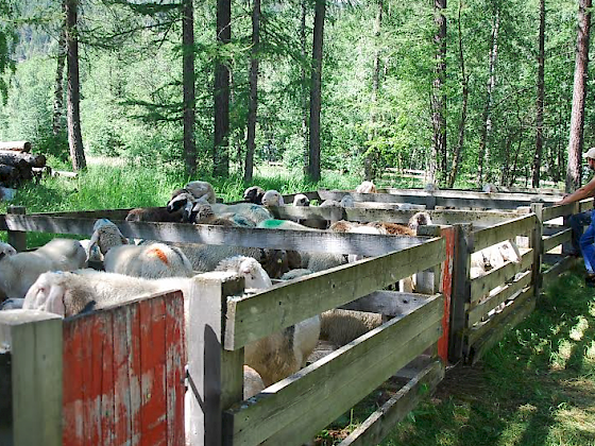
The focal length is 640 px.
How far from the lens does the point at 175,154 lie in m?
24.9

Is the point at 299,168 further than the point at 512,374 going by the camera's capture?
Yes

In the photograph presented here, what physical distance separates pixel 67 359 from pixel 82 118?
2982 inches

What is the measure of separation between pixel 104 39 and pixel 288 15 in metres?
17.7

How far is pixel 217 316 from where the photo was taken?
265cm

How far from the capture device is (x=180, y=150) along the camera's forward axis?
25805mm

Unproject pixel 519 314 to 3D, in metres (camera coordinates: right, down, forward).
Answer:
(2.67, 1.11, 7.72)

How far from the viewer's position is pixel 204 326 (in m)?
2.69

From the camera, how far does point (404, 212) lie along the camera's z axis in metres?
8.59

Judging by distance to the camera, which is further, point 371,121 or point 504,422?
point 371,121

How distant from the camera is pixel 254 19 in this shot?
1830 cm

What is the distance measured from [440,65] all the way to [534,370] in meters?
18.7

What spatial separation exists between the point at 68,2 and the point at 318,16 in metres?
9.00

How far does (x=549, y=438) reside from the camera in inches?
192

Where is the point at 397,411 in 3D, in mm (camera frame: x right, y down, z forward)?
(723, 1357, 4595)

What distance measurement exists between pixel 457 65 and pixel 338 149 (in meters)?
11.1

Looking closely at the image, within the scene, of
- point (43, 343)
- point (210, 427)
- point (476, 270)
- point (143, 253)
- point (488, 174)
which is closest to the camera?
point (43, 343)

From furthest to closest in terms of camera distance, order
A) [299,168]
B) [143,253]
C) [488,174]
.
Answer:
[488,174], [299,168], [143,253]

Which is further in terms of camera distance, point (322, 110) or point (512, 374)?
point (322, 110)

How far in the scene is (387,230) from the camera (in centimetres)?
782

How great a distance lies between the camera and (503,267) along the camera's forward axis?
7149 mm

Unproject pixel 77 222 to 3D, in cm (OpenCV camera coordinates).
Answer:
(-223, -1, 641)

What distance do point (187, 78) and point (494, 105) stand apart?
2128cm
